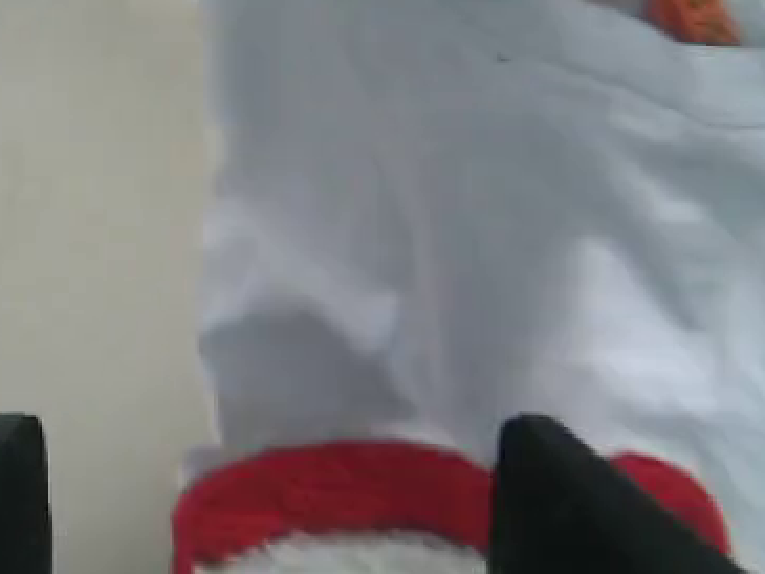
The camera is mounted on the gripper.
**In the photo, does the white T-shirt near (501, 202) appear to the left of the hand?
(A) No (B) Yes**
(A) No

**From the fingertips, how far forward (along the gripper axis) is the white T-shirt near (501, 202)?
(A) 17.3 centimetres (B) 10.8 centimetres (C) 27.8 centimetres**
(B) 10.8 centimetres

